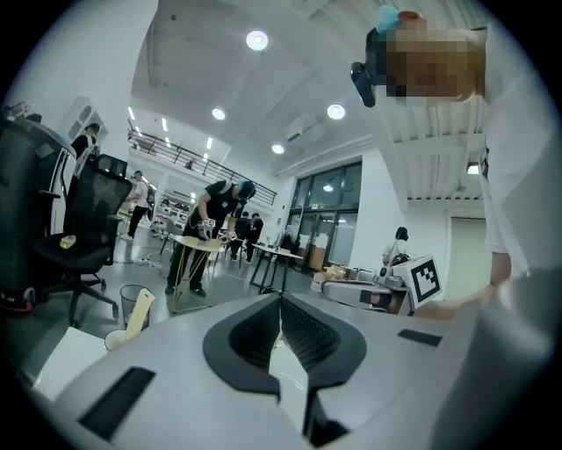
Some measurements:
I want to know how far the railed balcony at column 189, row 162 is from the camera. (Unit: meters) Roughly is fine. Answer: Around 4.95 m.
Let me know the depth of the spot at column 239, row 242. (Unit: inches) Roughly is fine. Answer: Around 158 in.
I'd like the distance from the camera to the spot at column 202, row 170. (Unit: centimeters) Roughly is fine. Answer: Around 533 cm.
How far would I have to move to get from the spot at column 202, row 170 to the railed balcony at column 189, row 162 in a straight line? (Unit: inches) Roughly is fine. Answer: Around 29 in.
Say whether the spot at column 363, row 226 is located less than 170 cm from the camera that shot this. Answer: No.
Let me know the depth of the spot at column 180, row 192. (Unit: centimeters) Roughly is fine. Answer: Around 485 cm.
